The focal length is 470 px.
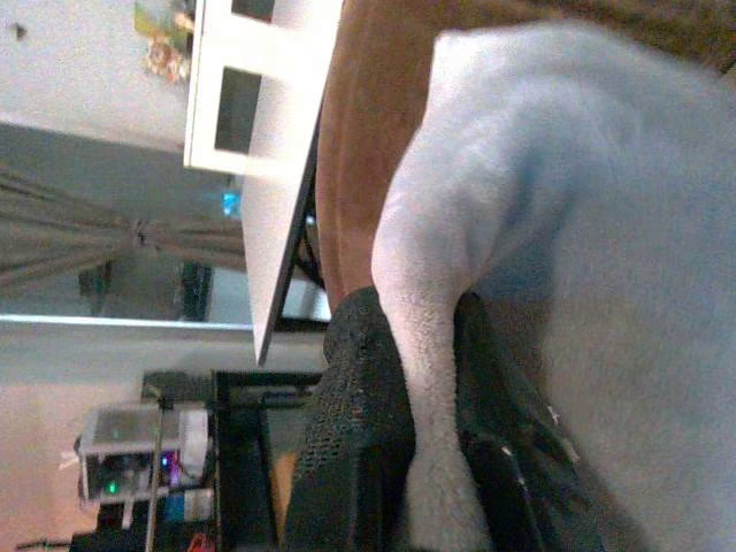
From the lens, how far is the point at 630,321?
9.5 cm

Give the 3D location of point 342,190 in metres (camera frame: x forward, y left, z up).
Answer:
(0.601, 0.039, 0.109)

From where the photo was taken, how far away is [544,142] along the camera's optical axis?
0.09 meters

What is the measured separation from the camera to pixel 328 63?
2.076ft

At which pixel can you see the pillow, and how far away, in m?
(597, 229), 0.096 m

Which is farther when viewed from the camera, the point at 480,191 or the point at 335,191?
the point at 335,191

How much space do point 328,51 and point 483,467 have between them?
0.67 metres

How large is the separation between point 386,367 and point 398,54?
51.7 centimetres

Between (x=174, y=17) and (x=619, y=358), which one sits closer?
(x=619, y=358)

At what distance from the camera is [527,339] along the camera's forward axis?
9.3 cm

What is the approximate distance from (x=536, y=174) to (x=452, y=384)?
48mm

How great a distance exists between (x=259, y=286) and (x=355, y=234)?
0.43 m

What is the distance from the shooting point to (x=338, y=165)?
23.53 inches

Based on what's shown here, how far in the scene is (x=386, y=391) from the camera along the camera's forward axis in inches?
2.44

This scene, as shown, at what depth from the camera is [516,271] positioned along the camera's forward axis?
0.09m

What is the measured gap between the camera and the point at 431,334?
0.220ft

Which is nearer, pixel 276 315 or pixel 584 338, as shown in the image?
pixel 584 338

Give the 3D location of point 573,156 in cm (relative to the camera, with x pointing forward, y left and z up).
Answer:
(9.4, -4.1, 2.4)
